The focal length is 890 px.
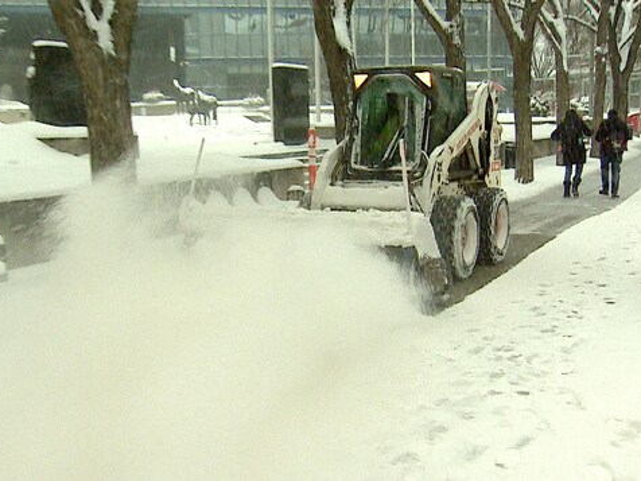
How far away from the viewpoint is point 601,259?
10789 millimetres

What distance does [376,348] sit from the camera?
23.0 ft

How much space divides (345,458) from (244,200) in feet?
21.4

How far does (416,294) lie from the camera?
8271 millimetres

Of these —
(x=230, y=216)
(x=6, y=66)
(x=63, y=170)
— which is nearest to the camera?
(x=230, y=216)

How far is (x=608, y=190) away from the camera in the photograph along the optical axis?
18.4 metres

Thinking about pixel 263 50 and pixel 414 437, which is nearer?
pixel 414 437

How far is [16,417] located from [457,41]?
51.2 feet

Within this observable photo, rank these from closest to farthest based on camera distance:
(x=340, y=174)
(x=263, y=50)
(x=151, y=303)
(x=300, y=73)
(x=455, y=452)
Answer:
(x=455, y=452)
(x=151, y=303)
(x=340, y=174)
(x=300, y=73)
(x=263, y=50)

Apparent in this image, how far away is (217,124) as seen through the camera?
128 ft

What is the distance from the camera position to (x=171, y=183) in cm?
1144

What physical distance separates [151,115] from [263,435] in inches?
1695

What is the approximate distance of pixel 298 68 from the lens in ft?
74.9

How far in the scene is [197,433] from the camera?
507 centimetres

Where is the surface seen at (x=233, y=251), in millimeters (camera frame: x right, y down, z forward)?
(-756, 94, 7711)

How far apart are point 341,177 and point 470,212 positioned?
158cm

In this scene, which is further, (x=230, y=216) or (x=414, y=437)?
(x=230, y=216)

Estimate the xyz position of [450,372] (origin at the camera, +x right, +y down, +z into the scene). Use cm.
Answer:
(92, 94, 636)

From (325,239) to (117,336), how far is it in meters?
2.61

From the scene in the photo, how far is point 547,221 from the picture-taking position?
14551mm

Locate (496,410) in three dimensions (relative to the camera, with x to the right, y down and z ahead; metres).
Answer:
(1.09, 1.05, 5.56)

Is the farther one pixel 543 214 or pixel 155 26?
pixel 155 26

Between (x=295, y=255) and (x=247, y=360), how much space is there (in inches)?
65.7
